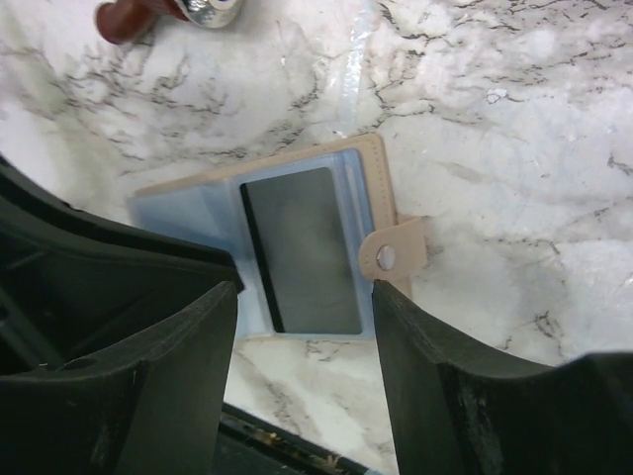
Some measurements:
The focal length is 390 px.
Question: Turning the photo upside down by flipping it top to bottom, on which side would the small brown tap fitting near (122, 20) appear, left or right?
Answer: left

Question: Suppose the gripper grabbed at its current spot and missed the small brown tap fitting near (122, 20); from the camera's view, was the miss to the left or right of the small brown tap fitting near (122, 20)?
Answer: right

